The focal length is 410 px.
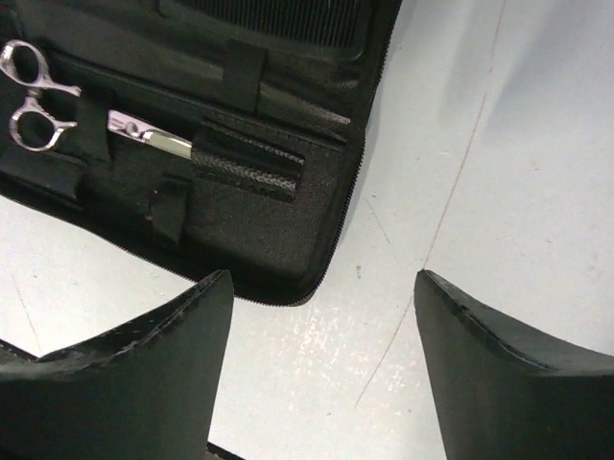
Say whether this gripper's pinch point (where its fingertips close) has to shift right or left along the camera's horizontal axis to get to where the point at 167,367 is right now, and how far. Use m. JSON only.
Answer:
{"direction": "left", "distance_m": 0.036}

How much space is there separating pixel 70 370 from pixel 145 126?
0.165 meters

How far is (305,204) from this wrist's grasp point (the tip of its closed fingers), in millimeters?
60

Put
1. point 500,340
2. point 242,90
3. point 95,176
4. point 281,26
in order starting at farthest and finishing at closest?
1. point 95,176
2. point 242,90
3. point 281,26
4. point 500,340

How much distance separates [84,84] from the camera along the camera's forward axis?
210 millimetres

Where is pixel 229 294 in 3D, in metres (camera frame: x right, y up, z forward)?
(-0.027, -0.023, 0.147)

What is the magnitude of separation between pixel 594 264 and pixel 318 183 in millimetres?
128

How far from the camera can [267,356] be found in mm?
255

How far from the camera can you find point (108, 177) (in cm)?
22.9

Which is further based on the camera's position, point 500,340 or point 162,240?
point 162,240

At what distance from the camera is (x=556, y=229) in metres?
0.174

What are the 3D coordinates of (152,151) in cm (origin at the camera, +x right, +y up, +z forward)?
(-7.9, 4.0, 21.4)

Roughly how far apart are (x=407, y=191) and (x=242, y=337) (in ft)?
0.451

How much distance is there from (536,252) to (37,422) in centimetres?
18.7

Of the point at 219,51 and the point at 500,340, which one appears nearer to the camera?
the point at 500,340

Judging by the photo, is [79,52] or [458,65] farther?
[79,52]

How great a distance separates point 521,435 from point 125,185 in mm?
217

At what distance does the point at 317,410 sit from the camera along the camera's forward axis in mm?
259

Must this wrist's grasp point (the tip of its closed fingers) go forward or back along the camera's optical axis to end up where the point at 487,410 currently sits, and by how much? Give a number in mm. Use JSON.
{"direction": "back", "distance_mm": 67}

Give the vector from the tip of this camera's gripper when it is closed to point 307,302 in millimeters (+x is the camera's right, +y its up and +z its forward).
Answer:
(-6, -22, 80)

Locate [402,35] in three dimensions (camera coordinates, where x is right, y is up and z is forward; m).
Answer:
(0.039, 0.079, 0.165)

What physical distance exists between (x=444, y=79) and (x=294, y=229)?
3.82 inches

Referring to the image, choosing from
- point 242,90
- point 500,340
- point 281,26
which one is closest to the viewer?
point 500,340

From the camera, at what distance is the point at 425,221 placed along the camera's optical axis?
19.1cm

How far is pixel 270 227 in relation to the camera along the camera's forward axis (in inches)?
8.29

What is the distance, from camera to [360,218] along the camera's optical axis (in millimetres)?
201

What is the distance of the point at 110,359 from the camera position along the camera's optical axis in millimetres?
72
